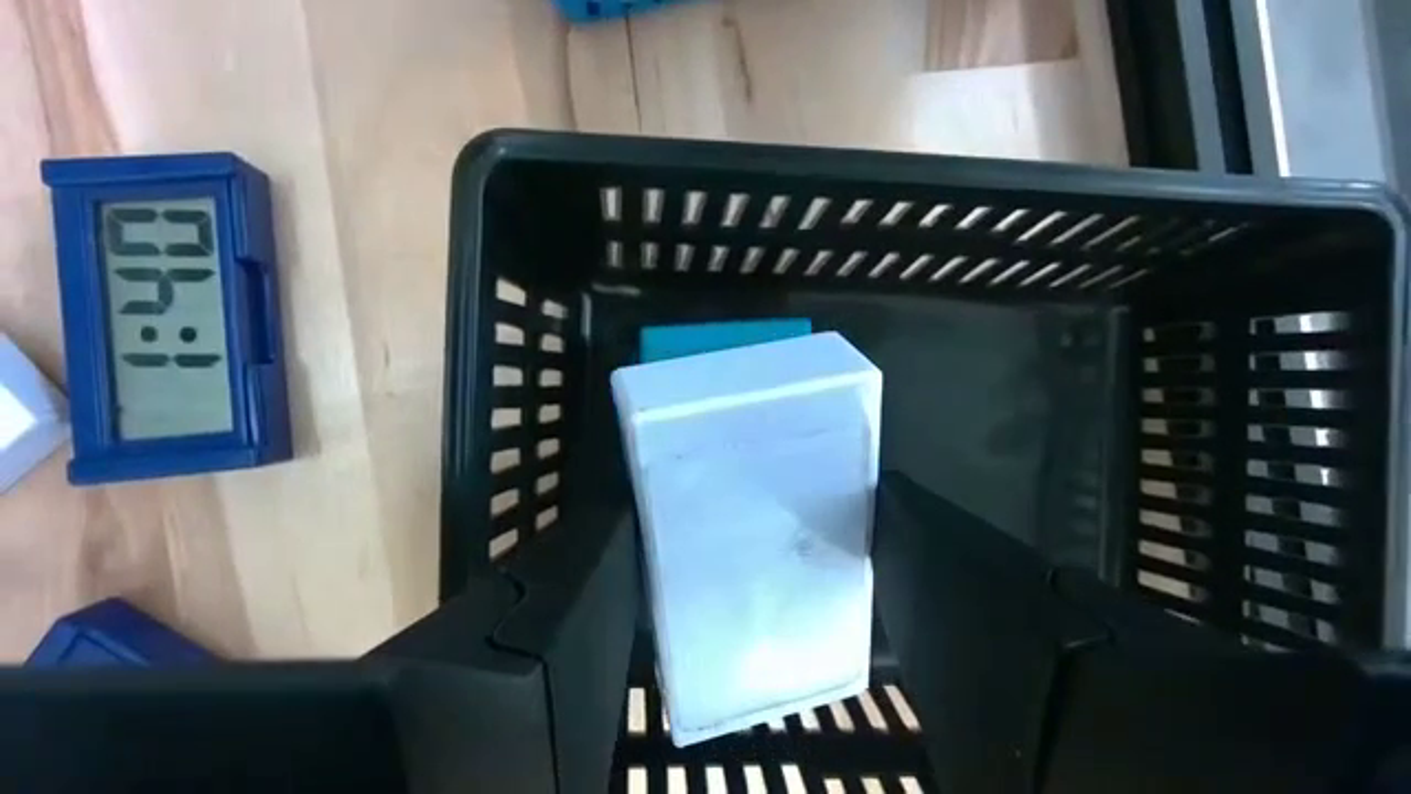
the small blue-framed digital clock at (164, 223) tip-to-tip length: 6 cm
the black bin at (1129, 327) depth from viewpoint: 17 cm
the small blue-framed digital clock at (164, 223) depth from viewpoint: 14 cm
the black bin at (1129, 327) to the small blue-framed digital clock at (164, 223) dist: 21 cm
